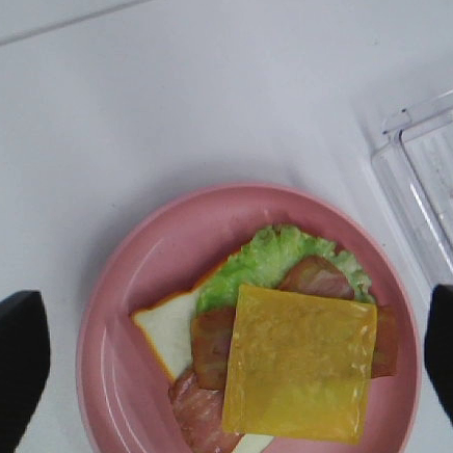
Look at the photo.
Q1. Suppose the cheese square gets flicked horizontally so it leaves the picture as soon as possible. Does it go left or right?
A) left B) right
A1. B

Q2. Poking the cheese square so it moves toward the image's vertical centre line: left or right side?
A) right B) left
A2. A

